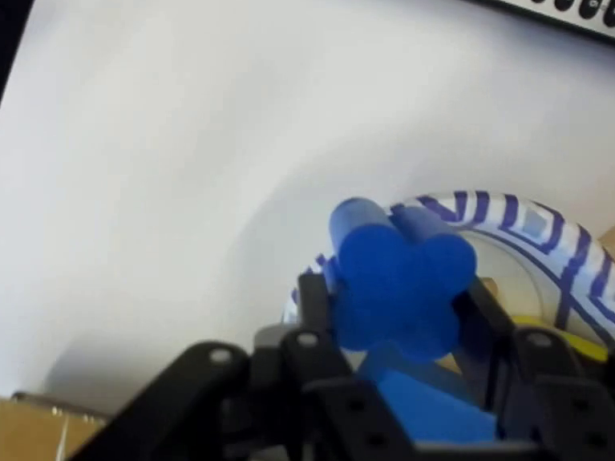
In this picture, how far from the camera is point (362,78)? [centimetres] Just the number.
25.4

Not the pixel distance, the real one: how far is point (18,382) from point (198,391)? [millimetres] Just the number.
230

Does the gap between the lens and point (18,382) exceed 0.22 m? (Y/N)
Y

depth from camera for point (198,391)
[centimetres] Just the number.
10.5

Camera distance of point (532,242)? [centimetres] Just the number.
24.1

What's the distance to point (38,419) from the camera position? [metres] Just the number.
0.228

